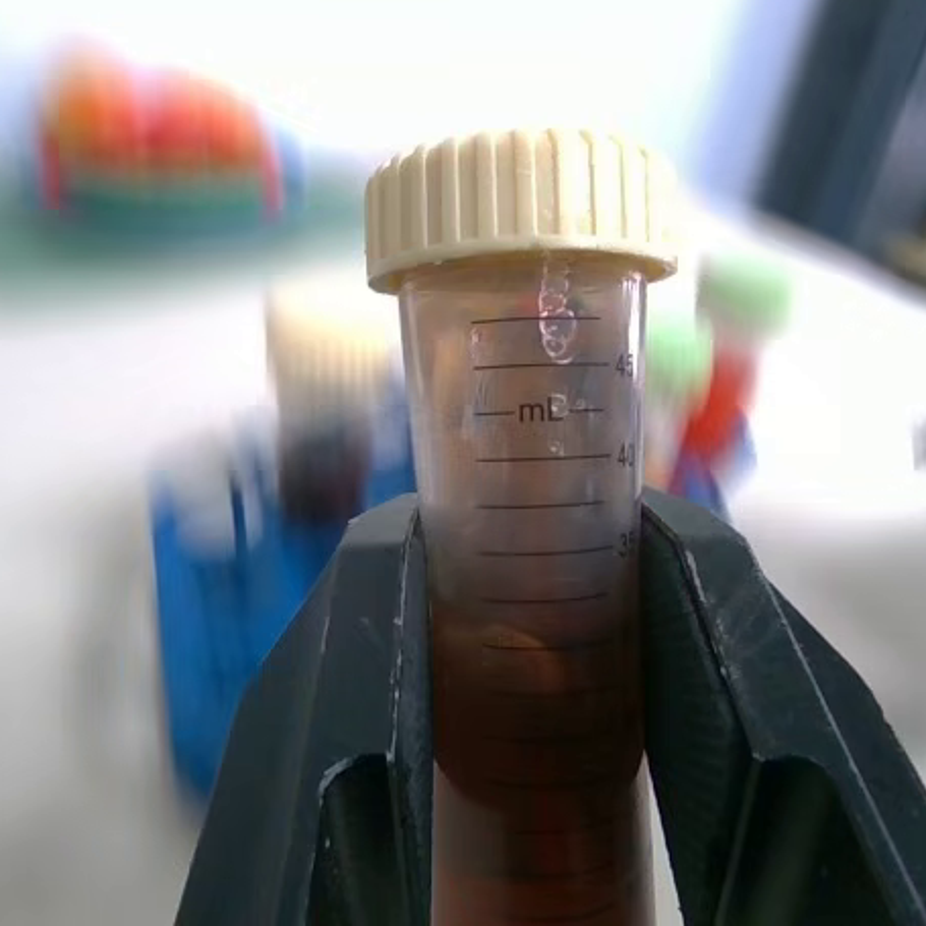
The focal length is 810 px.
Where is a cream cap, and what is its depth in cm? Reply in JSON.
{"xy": [524, 188], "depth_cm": 7.3}
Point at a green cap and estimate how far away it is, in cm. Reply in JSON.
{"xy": [745, 294], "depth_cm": 28.0}
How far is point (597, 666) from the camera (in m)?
0.081
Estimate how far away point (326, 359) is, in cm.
21.8
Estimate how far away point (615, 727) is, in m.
0.082
